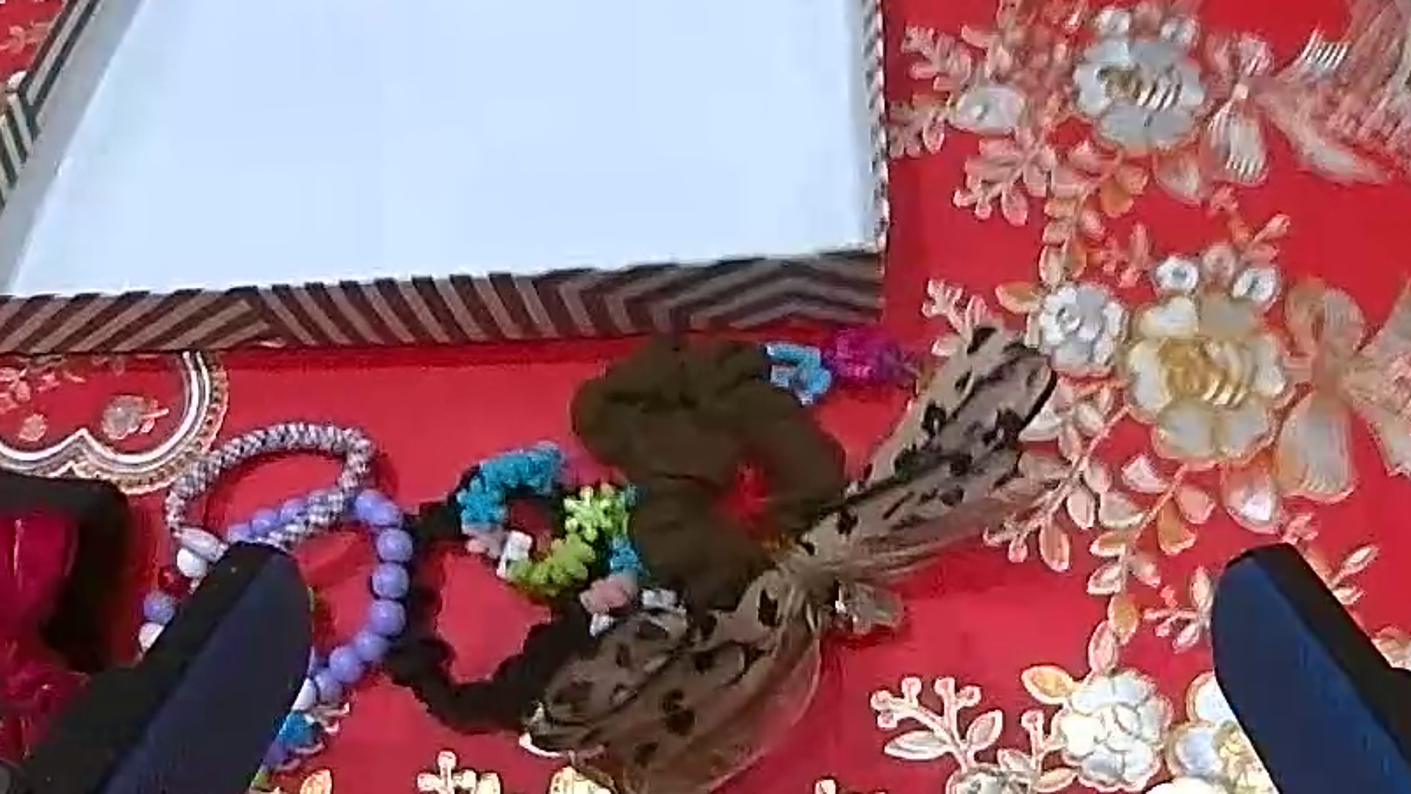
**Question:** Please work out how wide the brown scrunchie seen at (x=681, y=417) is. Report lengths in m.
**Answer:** 0.05 meters

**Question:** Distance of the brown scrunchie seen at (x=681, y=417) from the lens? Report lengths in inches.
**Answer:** 10 inches

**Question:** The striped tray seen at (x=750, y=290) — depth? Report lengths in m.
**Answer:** 0.29 meters

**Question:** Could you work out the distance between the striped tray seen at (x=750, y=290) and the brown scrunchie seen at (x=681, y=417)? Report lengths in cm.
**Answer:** 4 centimeters

